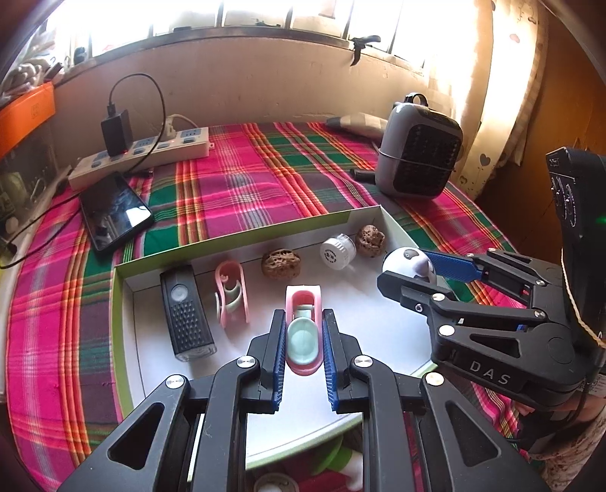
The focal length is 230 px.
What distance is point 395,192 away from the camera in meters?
0.282

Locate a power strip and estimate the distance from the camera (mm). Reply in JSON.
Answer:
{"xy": [179, 149], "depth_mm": 277}

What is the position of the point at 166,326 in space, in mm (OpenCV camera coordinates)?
(-99, 50, 144)

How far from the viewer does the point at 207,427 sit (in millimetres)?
45

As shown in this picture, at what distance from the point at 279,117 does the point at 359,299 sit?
1.499ft

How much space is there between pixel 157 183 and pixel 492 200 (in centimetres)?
112.3

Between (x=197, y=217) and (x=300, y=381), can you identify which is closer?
(x=300, y=381)

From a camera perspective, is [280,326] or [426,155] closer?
[280,326]

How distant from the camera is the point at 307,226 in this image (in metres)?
0.193

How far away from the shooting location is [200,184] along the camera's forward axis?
252mm

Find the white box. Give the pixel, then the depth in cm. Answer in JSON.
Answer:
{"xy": [242, 237], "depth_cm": 17.0}

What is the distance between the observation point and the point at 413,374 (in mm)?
147

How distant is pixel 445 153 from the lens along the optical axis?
0.792 ft

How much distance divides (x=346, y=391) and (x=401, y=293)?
0.261ft

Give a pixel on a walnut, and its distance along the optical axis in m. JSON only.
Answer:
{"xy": [281, 263], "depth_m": 0.168}

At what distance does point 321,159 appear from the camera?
1.120 feet

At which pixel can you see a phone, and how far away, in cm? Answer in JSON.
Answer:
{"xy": [114, 210], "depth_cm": 19.7}

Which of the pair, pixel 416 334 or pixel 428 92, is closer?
pixel 416 334

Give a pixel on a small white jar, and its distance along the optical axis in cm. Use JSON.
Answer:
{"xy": [337, 250], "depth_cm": 18.3}

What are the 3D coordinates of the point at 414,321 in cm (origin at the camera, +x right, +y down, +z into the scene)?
(9.5, 5.5, 17.8)

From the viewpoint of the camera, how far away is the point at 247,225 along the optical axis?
219mm

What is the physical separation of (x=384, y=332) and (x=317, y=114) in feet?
1.676
